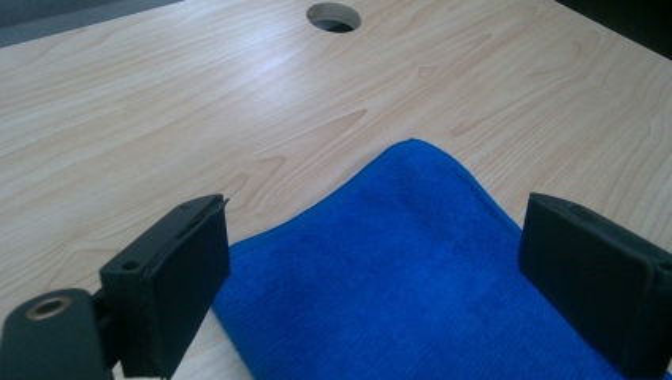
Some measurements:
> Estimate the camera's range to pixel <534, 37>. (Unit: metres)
That's 0.335 m.
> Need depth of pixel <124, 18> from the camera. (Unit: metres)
Roughly 0.266 m.
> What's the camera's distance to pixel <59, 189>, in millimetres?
That's 179 mm.
